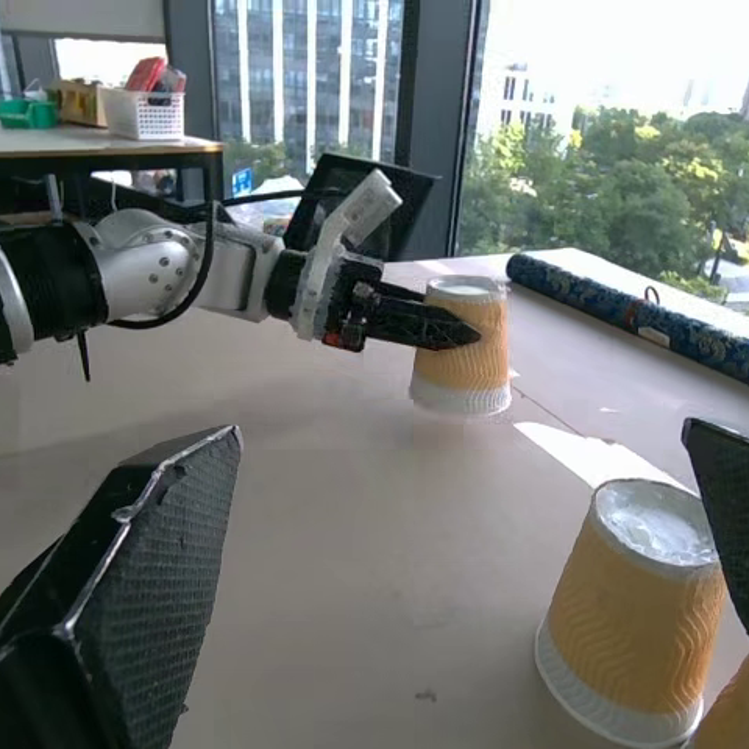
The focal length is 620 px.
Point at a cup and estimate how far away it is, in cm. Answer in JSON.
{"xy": [626, 632], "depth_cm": 23.1}
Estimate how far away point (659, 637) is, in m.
0.228
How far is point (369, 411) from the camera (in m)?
0.461
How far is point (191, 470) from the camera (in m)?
0.078
